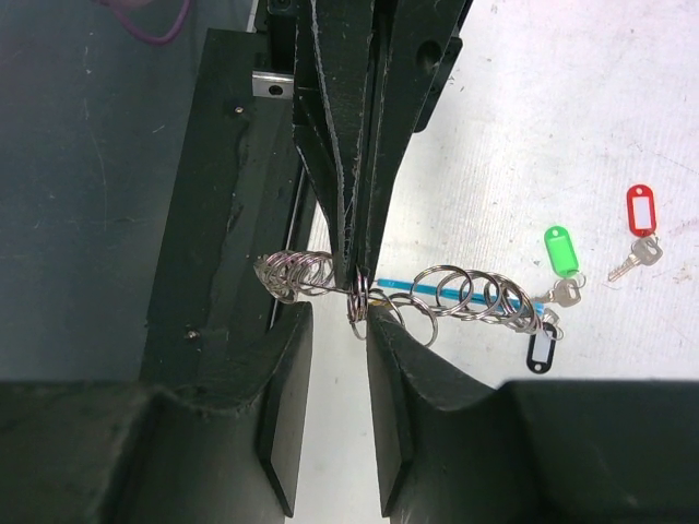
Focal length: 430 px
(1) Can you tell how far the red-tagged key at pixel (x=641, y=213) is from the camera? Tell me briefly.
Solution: 15.5 inches or so.
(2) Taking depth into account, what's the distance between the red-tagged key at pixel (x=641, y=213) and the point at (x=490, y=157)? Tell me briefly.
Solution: Just about 5.8 inches.
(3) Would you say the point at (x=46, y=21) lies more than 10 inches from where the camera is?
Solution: yes
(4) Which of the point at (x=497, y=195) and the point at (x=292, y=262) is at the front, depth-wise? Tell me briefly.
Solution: The point at (x=292, y=262) is nearer the lens.
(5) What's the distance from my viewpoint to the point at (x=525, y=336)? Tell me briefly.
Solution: Estimated at 15.9 inches.
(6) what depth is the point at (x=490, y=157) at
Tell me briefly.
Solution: 16.5 inches.
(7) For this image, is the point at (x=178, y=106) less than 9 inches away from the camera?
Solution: no
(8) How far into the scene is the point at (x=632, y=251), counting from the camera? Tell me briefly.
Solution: 15.5 inches or so.
